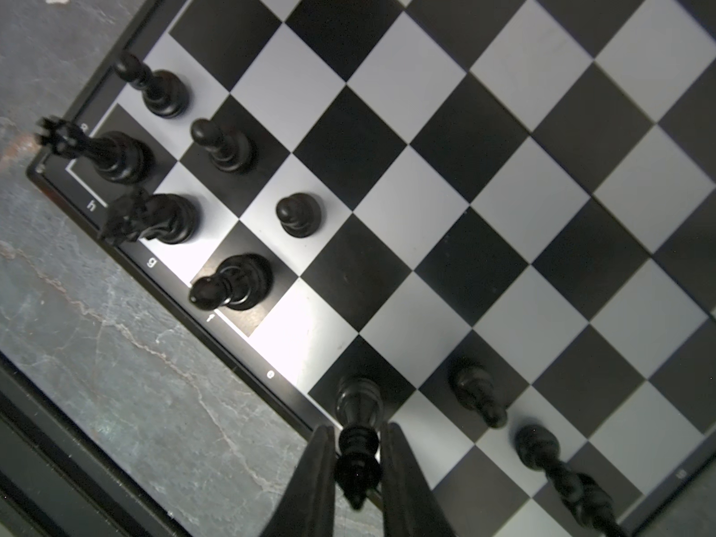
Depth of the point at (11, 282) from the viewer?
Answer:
0.139 m
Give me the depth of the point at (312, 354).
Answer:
0.120 m
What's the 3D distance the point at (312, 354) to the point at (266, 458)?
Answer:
0.061 m
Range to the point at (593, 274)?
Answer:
0.115 m
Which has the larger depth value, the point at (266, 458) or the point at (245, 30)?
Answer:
The point at (266, 458)
